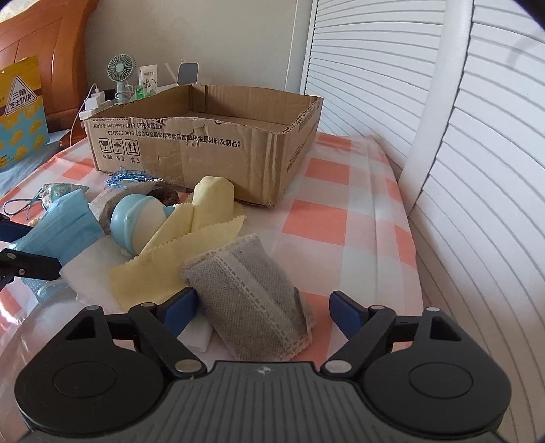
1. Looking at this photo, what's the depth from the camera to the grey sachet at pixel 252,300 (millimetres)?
140 mm
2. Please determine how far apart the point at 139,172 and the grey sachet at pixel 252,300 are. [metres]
0.203 m
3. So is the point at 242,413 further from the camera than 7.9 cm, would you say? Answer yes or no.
no
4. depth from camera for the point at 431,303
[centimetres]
27.2 cm
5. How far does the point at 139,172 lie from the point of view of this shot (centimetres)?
25.2 cm
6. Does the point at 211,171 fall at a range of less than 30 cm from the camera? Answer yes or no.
yes
